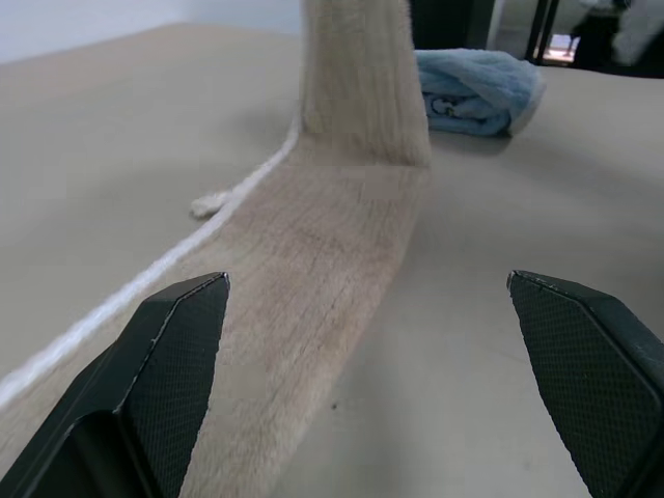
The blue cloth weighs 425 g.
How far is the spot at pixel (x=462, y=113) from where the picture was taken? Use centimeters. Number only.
34.5
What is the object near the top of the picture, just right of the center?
It is a folded or rolled light-blue cloth that looks like a towel.
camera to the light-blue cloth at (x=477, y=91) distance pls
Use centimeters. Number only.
33.1
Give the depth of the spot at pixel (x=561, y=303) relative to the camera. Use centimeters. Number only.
8.0
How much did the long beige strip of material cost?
The photo can't show its price.
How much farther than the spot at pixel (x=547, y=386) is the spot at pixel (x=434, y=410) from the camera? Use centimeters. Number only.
5.9
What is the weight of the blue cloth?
The blue cloth weighs 425 g.
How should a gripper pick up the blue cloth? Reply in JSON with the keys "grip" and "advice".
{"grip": "gentle pinch", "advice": "Close the fingers around the folded bundle and lift slowly so it does not come undone."}
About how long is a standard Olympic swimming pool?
50 meters
